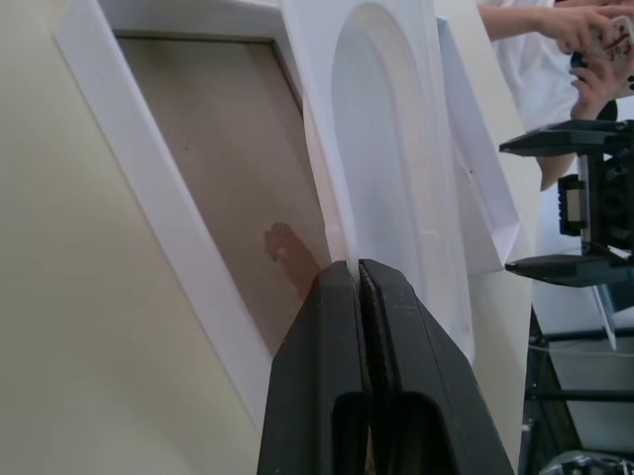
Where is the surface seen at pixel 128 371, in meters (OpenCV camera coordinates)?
(-0.049, 0.034, 0.100)

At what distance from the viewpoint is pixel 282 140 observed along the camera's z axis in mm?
169

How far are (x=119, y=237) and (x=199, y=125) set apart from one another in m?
0.051

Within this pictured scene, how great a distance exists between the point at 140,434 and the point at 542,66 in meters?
1.005

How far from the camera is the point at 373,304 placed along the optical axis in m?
0.073

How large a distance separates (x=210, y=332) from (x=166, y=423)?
0.089 feet

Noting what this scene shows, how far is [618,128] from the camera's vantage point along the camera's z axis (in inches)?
8.17

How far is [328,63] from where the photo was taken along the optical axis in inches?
3.92

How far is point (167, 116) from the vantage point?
12.7 centimetres

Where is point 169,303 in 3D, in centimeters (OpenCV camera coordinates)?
(-4.3, 1.9, 11.3)

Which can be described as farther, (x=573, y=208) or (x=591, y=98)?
(x=591, y=98)

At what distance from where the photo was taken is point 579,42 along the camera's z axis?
2.308ft

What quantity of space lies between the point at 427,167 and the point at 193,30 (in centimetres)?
10.5

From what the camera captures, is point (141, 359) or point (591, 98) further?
point (591, 98)

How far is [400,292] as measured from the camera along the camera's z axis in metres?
0.077

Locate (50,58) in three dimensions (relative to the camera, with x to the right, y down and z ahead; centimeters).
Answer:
(-7.3, -4.9, 10.4)

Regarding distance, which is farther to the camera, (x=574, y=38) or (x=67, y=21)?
(x=574, y=38)

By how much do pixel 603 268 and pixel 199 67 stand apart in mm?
221

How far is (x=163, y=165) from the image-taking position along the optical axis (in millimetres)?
108

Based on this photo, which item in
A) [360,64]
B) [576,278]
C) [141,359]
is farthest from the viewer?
[576,278]

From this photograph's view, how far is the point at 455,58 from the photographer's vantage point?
0.320 meters

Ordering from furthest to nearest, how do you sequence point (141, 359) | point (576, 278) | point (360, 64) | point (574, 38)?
point (574, 38), point (576, 278), point (360, 64), point (141, 359)

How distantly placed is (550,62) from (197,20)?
93.0cm
